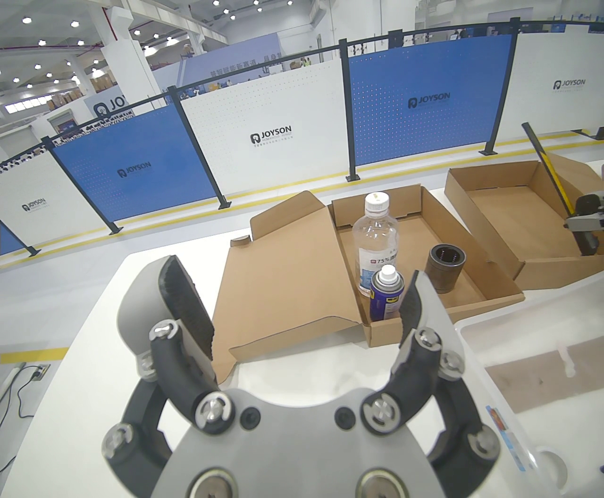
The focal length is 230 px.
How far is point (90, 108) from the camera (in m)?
2.118
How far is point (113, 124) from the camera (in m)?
1.960
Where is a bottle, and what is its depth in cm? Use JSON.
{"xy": [374, 232], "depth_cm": 30.8}
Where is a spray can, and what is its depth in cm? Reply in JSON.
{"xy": [387, 282], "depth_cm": 29.3}
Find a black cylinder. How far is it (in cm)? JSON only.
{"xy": [445, 261], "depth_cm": 35.9}
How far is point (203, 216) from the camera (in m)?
2.407
